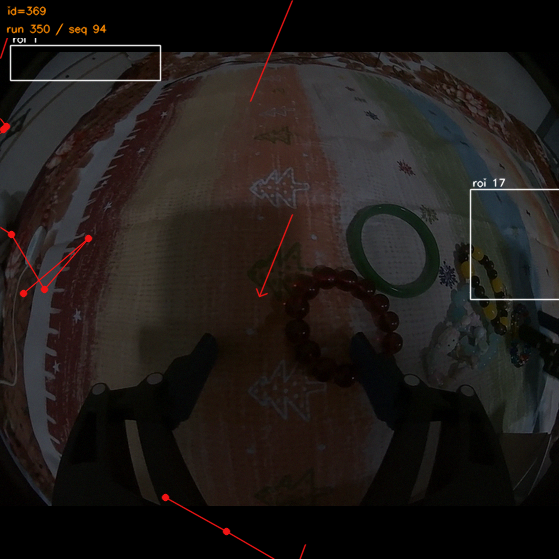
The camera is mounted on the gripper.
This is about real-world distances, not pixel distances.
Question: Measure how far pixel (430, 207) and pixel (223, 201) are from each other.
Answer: Approx. 18.1 centimeters.

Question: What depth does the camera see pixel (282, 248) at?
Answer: Approx. 13.4 centimeters.

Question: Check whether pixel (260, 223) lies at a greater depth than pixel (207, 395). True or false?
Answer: True.

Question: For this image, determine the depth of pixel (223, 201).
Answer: Approx. 14.6 centimeters.

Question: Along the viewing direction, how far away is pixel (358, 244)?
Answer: Approx. 13.7 centimeters.

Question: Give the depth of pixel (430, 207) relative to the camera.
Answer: Approx. 15.5 centimeters.

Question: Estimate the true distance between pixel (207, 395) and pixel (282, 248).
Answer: Approx. 9.9 centimeters.

